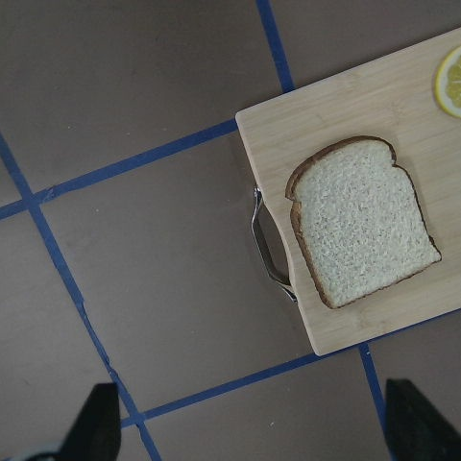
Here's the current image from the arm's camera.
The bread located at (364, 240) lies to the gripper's right.
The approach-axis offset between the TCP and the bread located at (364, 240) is 22 cm.
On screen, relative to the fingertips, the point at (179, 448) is lower.
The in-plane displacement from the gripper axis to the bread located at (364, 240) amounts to 11 cm right and 3 cm up.
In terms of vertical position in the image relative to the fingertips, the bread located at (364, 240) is further up.
